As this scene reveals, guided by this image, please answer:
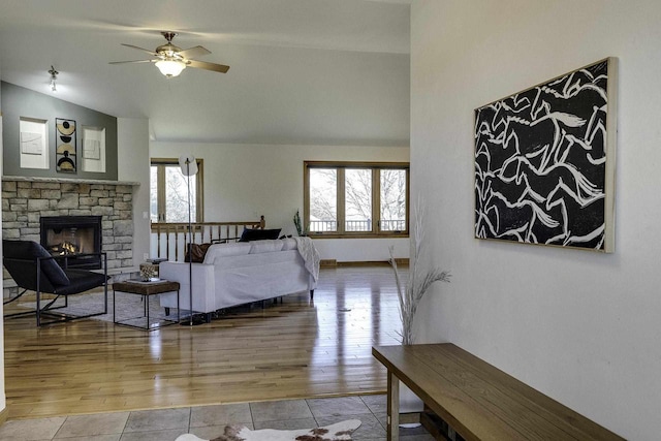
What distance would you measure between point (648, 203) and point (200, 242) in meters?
9.34

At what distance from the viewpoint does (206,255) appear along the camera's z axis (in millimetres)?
5836

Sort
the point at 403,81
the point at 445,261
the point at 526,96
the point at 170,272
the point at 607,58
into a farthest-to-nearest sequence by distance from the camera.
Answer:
the point at 403,81, the point at 170,272, the point at 445,261, the point at 526,96, the point at 607,58

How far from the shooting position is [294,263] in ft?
22.6

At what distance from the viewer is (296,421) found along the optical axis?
10.0 ft

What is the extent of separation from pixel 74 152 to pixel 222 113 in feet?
8.35

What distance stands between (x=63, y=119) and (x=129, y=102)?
1.02 metres

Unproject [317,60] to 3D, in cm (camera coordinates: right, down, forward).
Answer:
(-20, -245, 772)

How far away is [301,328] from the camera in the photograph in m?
5.46

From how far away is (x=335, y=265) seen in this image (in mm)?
10906

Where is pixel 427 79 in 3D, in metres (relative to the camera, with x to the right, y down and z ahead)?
(0.64, -0.94, 3.35)

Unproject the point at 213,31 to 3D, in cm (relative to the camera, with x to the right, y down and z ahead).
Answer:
(-123, -198, 529)

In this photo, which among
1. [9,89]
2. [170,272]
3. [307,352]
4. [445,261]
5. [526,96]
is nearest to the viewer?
[526,96]

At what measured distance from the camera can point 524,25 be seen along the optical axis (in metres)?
2.28

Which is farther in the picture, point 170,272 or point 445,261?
point 170,272

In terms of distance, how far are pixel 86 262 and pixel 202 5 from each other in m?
5.48

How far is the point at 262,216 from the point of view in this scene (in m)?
10.6

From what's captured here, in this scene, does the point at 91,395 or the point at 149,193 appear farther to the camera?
the point at 149,193

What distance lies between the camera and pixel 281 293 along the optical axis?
6.70 metres

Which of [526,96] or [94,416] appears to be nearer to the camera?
[526,96]

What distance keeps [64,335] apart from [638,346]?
5.22 metres

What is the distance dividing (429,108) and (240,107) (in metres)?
6.25

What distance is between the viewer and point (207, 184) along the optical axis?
1052cm
